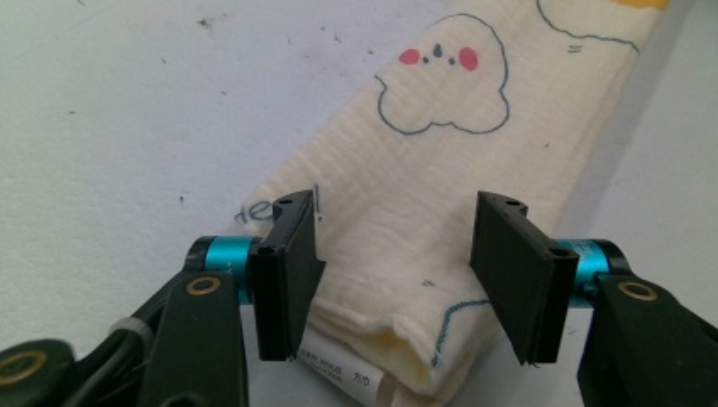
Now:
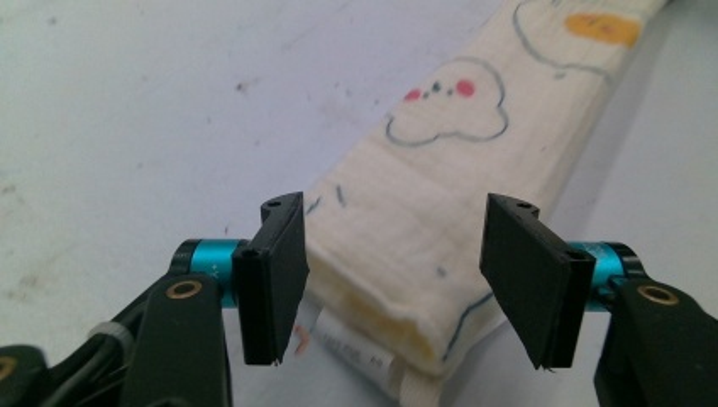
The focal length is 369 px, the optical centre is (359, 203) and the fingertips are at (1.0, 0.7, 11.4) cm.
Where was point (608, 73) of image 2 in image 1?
[634, 45]
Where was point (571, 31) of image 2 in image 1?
out of view
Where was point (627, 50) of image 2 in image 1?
[657, 16]
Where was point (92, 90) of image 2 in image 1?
[8, 11]
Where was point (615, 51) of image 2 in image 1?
[642, 18]
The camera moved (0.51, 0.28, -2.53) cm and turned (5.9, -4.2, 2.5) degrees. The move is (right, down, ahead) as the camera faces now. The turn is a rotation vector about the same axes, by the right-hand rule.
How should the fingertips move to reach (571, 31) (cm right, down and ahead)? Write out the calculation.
In image 1: out of view, so can't triangulate
Depth ≈ 18.3 cm
Right of the camera ≈ 10.7 cm
Down from the camera ≈ -8.6 cm
From the fingertips = (right, down, depth) − fingertips = (10.7, -8.6, 18.3) − (1.0, 0.7, 11.4) = (9.7, -9.3, 6.9) cm
Would the fingertips close on that exact spot? no
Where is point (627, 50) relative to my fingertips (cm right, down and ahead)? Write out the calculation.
In image 1: (657, 16)
Lens distortion: small
With the camera's turn undone = (657, 16) rotated by (-5.9, 4.2, -2.5) degrees = (680, 38)
Parallax in x = 680 − 627 = 53 px
Pixels from centre = 680 − 359 = 321 px
Depth = (focal length × move right − pixels from centre × move ahead) / parallax = (369 × 0.51 − 321 × (-2.53)) / 53 = (188.19 − (-812.13)) / 53 = 1000.32 / 53 = 18.9 cm
Right of the camera ≈ 13.9 cm
Down from the camera ≈ -8.0 cm
From the fingertips = (right, down, depth) − fingertips = (13.9, -8.0, 18.9) − (1.0, 0.7, 11.4) = (12.9, -8.7, 7.5) cm
Would the fingertips close on that exact spot? no
